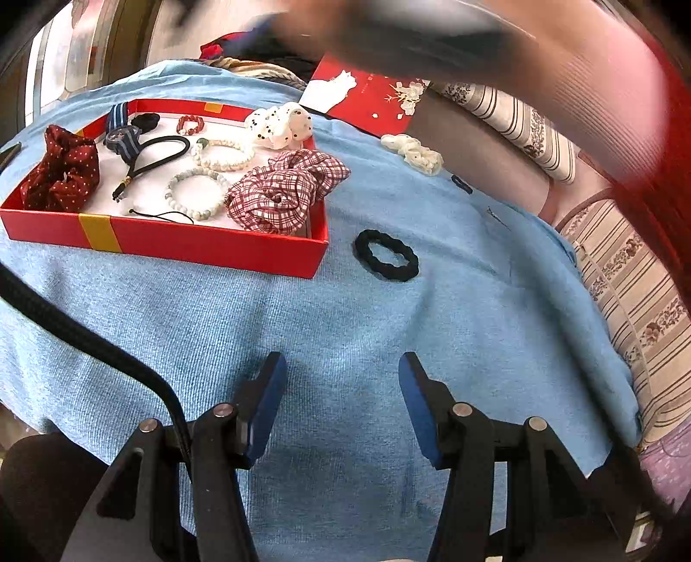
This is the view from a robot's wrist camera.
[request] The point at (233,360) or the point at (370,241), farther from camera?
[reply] point at (370,241)
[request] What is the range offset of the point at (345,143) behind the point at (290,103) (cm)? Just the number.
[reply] 13.8
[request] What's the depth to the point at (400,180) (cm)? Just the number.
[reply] 34.5
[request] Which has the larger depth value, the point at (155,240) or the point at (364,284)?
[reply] point at (364,284)
